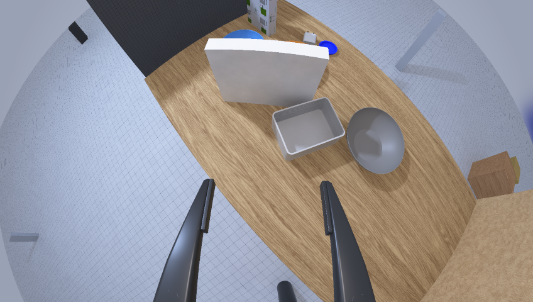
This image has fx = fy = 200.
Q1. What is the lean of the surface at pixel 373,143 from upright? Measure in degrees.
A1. 90°.

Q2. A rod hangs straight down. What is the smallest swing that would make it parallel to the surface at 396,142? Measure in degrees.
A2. 33°.

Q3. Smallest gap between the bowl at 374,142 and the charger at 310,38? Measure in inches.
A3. 10 inches.

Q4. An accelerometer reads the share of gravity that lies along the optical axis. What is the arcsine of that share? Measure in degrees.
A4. 75°.

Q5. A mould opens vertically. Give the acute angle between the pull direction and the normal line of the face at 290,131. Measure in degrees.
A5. 0°.

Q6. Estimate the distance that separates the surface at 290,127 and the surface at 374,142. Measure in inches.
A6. 9 inches.

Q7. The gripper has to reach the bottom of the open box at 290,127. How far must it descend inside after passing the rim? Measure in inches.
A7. 2 inches.

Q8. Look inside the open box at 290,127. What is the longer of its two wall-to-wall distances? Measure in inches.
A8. 5 inches.

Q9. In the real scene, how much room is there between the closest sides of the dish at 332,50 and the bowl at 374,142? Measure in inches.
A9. 8 inches.

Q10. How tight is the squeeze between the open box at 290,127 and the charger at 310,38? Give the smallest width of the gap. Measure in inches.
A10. 9 inches.

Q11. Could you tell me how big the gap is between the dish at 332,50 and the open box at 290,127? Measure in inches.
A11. 8 inches.

